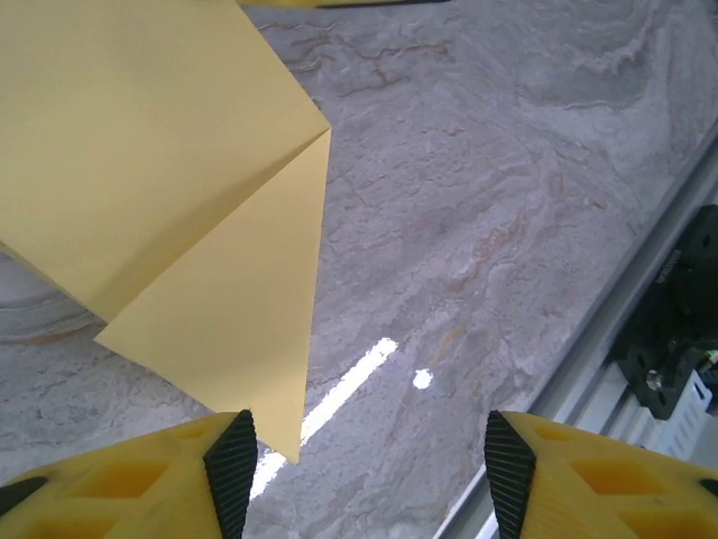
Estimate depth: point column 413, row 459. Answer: 8.4 inches.
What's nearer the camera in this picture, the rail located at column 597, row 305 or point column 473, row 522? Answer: Point column 473, row 522.
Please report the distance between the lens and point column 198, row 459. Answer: 2.6 inches.
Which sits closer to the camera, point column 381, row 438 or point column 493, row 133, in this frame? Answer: Point column 381, row 438.
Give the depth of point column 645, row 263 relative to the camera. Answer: 13.1 inches.
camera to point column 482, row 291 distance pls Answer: 9.7 inches.
